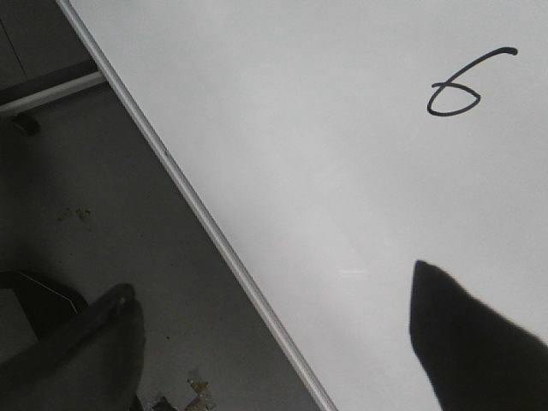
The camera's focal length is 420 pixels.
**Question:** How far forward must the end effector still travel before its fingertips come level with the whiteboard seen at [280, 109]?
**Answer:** I'd say 29.0 cm.

